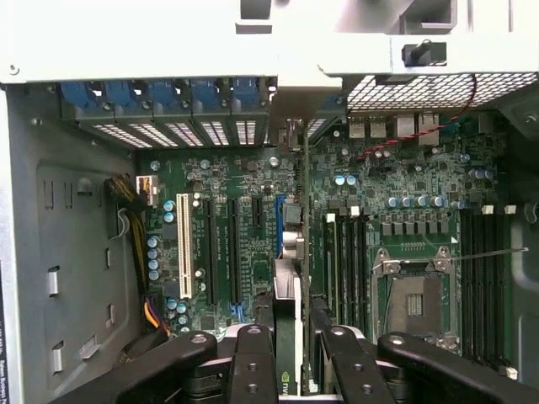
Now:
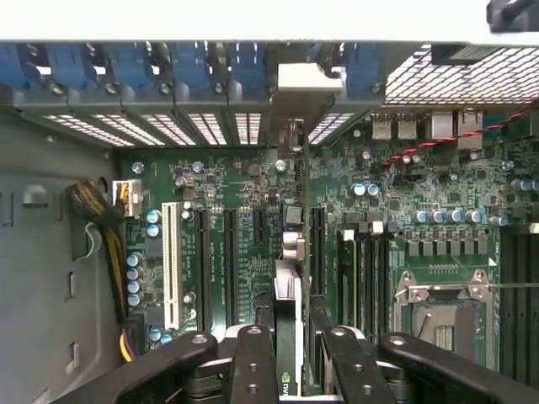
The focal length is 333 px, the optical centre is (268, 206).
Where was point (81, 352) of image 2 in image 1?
[116, 312]
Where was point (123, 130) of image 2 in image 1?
[147, 135]
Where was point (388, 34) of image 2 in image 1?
[337, 69]
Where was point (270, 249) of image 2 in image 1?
[267, 232]
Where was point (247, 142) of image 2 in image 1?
[245, 143]
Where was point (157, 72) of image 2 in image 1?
[179, 92]
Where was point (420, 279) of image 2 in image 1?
[393, 254]
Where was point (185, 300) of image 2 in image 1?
[196, 274]
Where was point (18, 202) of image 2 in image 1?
[75, 190]
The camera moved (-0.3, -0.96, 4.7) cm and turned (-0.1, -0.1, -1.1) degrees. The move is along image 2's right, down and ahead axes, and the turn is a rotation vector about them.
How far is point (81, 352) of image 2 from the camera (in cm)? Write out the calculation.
Same point in image 1: (116, 312)
Lens distortion: small
With the camera's turn undone = (116, 312) rotated by (0.1, 0.1, 1.1) degrees = (115, 308)
Shift in y = 308 − 352 = -44 px
Pixels from centre = 308 − 206 = 102 px
Depth = (focal length × move down − pixels from centre × move ahead) ÷ shift = (333 × (-0.96) − 102 × 4.7) ÷ (-44) = (-319.68 − 479.4) ÷ (-44) = -799.08 ÷ (-44) = 18.2 cm
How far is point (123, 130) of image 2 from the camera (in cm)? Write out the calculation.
Same point in image 1: (147, 135)
Lens distortion: small
With the camera's turn undone = (147, 135) rotated by (0.1, 0.1, 1.1) degrees = (149, 132)
Shift in x = 149 − 123 = 26 px
Pixels from centre = 149 − 268 = -119 px
Depth = (focal length × move right − pixels from centre × move ahead) ÷ shift = (333 × (-0.3) − (-119) × 4.7) ÷ 26 = (-99.9 − (-559.3)) ÷ 26 = 459.4 ÷ 26 = 17.7 cm
